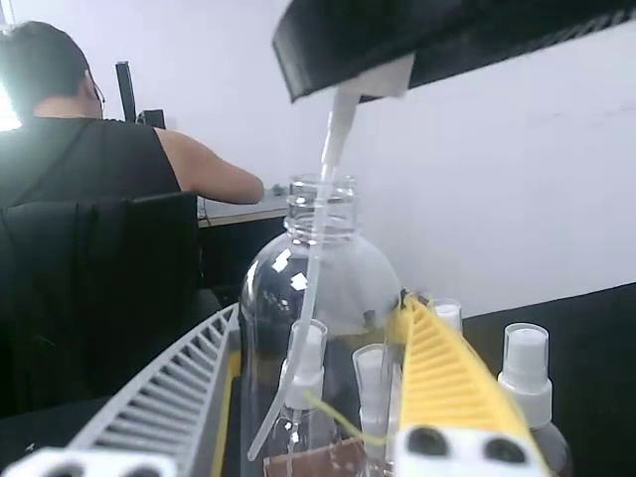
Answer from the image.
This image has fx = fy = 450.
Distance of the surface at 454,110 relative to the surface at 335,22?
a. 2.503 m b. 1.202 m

b

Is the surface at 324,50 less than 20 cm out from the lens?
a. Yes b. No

a

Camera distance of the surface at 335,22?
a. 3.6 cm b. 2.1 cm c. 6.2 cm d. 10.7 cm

d

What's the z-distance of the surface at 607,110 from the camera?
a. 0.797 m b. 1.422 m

a

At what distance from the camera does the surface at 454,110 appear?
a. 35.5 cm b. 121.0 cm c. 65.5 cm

b

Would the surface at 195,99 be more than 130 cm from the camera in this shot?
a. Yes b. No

a

